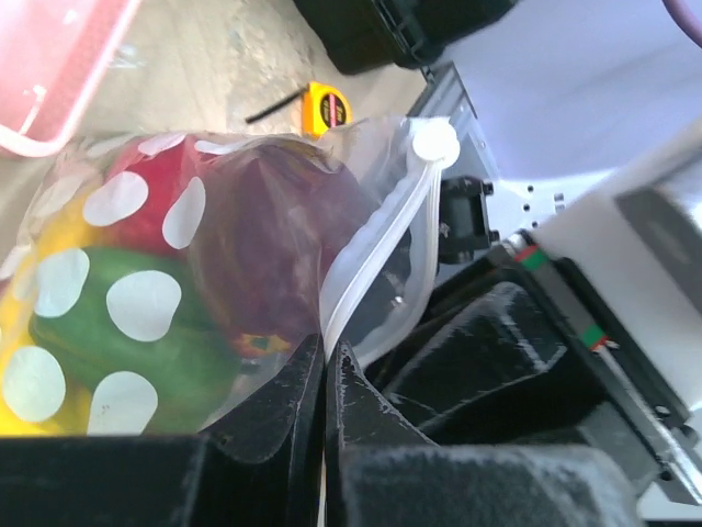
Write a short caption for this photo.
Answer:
Robot gripper at a polka-dot zip bag
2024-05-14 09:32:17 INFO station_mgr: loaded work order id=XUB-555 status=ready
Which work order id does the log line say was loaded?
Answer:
XUB-555
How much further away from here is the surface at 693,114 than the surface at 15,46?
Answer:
roughly 276mm
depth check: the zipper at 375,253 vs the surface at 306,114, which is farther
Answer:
the surface at 306,114
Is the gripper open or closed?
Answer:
The gripper is closed, with its fingertips together at the edge of the bag.
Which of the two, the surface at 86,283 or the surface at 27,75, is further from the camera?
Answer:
the surface at 27,75
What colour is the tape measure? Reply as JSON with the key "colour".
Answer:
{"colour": "yellow"}
